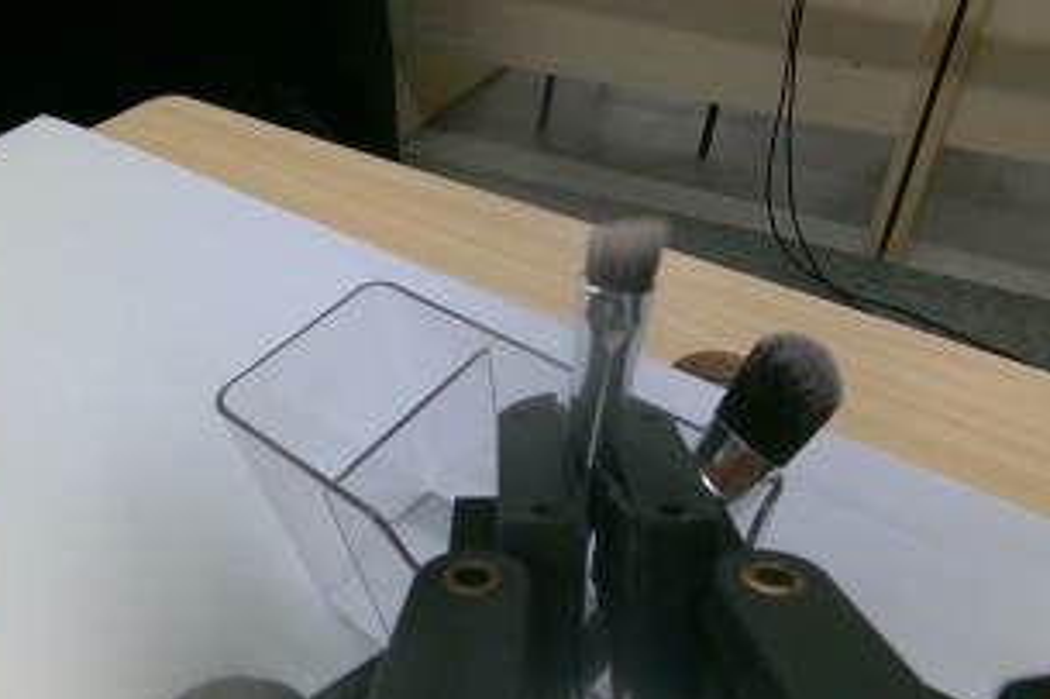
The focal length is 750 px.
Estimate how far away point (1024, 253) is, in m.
1.410
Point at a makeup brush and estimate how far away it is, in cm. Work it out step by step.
Pixel: (783, 397)
Edge pixels: (730, 385), (800, 446)
Apparent size = √((800 − 730)² + (446 − 385)²) = 93 px
Actual size ≈ 1.8 cm
Distance from the camera = focal length × actual size ÷ apparent size = 750 × 1.8 ÷ 93 = 14.5 cm
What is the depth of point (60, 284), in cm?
40.4
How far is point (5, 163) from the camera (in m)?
0.508
